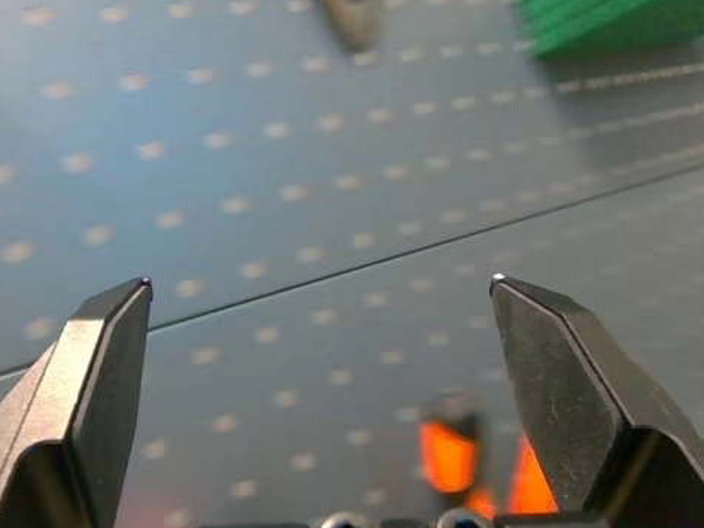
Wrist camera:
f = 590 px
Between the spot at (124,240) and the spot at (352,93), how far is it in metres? Best guess: 0.116 m.
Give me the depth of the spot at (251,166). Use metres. I'd say 0.219 m.
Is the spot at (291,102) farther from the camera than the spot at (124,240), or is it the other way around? It would be the spot at (291,102).
